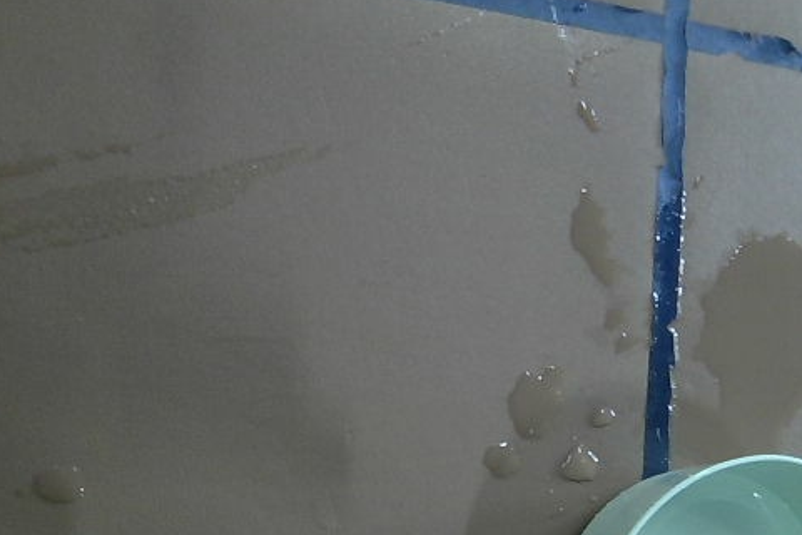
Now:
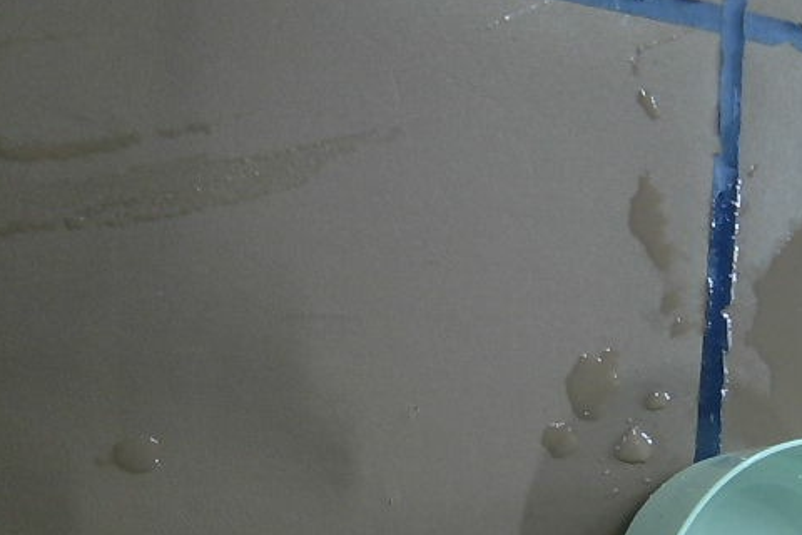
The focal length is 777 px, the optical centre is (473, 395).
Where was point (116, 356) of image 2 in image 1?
[35, 385]
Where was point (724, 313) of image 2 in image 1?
[670, 327]
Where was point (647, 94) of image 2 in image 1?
[587, 106]
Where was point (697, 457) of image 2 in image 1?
[645, 474]
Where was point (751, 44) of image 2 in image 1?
[694, 53]
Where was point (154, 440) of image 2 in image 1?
[77, 469]
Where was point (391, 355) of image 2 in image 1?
[325, 377]
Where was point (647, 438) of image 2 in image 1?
[593, 456]
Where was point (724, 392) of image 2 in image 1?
[671, 407]
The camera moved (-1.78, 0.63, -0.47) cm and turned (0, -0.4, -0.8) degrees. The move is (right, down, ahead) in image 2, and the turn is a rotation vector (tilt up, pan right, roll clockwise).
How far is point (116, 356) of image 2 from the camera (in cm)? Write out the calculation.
Same point in image 1: (35, 385)
Lens distortion: small
With the camera's turn undone = (35, 385) rotated by (0, 0.4, 0.8) degrees = (42, 379)
Parallax in x = 42 - 116 = -74 px
Pixels from centre = 42 - 473 = -431 px
Depth = (focal length × move right - pixels from centre × move ahead) / parallax = (777 × (-1.78) - (-431) × (-0.47)) / (-74) = (-1383.06 - 202.57) / (-74) = -1585.63 / (-74) = 21.4 cm
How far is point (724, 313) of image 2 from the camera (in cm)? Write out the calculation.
Same point in image 1: (670, 327)
Lens distortion: small
With the camera's turn undone = (670, 327) rotated by (0, 0.4, 0.8) degrees = (677, 330)
Parallax in x = 677 - 724 = -47 px
Pixels from centre = 677 - 473 = 204 px
Depth = (focal length × move right - pixels from centre × move ahead) / parallax = (777 × (-1.78) - 204 × (-0.47)) / (-47) = (-1383.06 - (-95.88)) / (-47) = -1287.18 / (-47) = 27.4 cm
